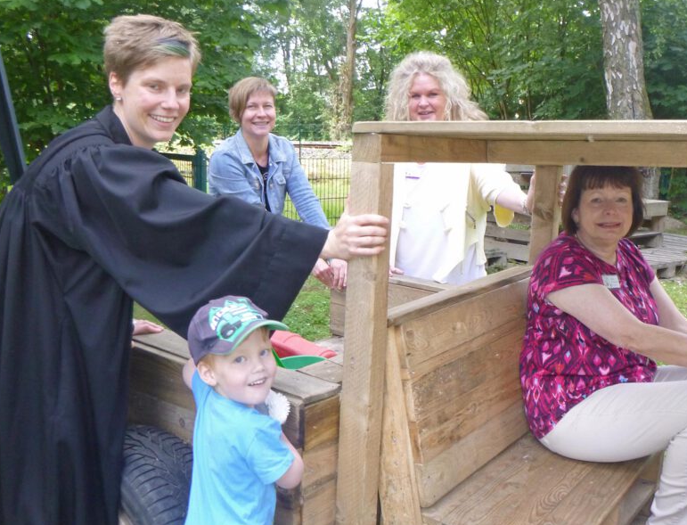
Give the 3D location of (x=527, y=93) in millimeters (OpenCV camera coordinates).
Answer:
(4606, -4244, 16497)

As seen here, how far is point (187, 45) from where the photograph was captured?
6.72 feet

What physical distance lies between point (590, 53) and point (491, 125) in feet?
49.3

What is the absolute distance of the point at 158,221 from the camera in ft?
5.66

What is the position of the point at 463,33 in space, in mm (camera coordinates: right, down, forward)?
(3510, -6663, 19292)

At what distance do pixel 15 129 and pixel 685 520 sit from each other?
399 centimetres

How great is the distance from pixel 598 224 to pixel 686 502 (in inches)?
36.8

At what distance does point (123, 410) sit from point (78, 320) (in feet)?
0.98

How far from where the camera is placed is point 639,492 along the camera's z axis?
2.24m

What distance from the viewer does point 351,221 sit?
1.75 m

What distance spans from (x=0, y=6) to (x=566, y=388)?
5.58 meters

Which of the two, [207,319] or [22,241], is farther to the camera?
[22,241]

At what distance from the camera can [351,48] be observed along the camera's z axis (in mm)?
34467

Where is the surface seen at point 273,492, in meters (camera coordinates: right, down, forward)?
(-0.18, 0.59, 1.73)

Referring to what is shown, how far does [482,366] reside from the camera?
2218 millimetres

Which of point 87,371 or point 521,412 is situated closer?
point 87,371

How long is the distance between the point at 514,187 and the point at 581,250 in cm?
92

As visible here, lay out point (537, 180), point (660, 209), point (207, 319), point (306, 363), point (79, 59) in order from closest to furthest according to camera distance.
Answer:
point (207, 319), point (306, 363), point (537, 180), point (79, 59), point (660, 209)

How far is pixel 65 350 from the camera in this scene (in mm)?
1908

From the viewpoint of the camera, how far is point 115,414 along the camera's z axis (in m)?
1.97

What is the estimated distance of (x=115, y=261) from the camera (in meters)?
1.80

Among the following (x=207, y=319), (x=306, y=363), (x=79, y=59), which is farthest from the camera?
(x=79, y=59)
